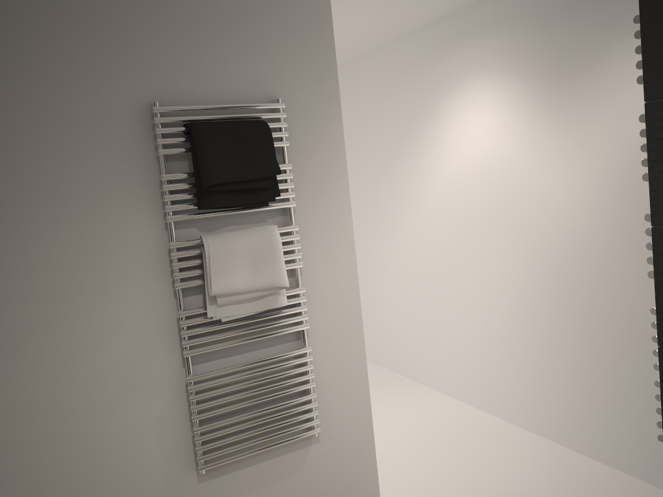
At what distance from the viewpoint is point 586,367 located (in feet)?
9.74

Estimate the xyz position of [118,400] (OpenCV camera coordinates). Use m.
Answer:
(-0.70, 0.56, 1.89)

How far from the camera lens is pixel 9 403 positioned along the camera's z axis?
1742mm

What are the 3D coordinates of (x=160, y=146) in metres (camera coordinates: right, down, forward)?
(-0.57, -0.28, 1.91)

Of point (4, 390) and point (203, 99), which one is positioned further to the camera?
point (203, 99)

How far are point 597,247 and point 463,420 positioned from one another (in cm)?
146

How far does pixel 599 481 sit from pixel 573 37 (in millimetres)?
2165

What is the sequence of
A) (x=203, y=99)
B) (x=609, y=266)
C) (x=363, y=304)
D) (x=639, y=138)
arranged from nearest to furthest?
(x=203, y=99)
(x=639, y=138)
(x=609, y=266)
(x=363, y=304)

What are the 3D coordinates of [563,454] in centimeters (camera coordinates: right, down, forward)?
(125, 121, 309)

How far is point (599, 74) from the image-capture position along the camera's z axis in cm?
269

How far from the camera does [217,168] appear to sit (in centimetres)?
188

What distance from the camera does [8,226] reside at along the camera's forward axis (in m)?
1.73

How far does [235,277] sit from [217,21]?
898 mm

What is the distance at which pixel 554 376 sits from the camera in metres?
3.16

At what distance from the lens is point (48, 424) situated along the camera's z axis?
5.89ft

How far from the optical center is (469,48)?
3.41m

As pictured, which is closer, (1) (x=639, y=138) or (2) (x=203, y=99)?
(2) (x=203, y=99)

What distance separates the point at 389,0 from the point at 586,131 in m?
1.26

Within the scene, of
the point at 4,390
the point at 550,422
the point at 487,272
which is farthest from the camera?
the point at 487,272

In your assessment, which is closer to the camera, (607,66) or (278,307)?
(278,307)

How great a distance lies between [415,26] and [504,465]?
8.90 feet

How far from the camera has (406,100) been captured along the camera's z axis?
4.02 metres

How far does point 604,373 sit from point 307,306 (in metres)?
1.66
